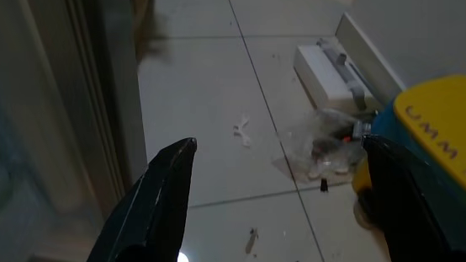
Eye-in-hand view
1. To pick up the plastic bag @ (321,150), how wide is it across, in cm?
18.5 cm.
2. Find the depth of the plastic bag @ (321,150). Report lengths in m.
0.896 m.
